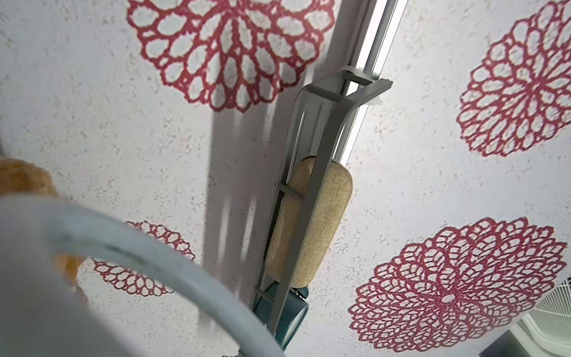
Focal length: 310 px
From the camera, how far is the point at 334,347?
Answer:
Somewhere near 70.2 cm.
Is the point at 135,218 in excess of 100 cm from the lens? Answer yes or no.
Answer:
no
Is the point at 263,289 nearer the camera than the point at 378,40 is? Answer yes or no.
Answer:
no
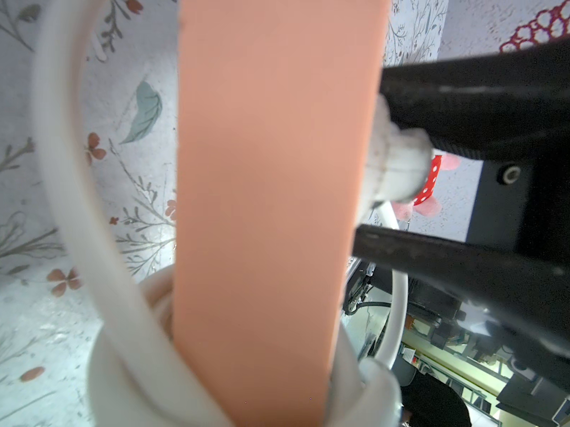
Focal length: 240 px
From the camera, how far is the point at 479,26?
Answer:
Somewhere near 49.3 cm.
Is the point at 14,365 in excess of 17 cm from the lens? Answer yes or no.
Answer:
no
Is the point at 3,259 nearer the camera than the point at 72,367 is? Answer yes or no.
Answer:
yes
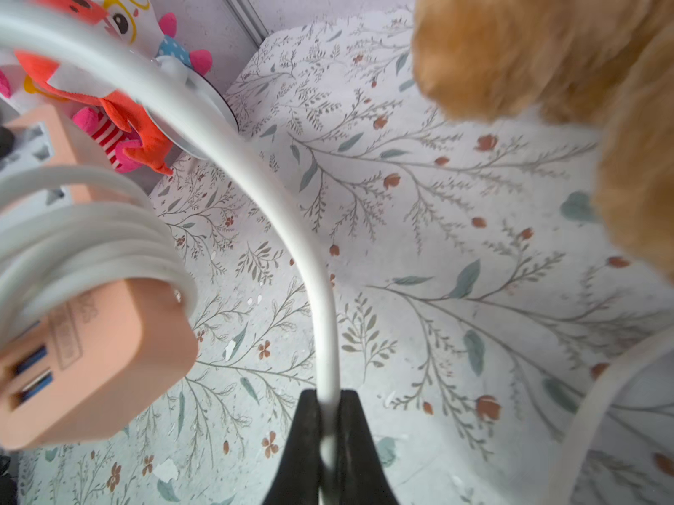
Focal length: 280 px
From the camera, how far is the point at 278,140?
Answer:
Somewhere near 36.7 cm.
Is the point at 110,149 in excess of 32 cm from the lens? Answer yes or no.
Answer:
yes
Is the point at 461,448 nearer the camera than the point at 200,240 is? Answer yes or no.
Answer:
yes
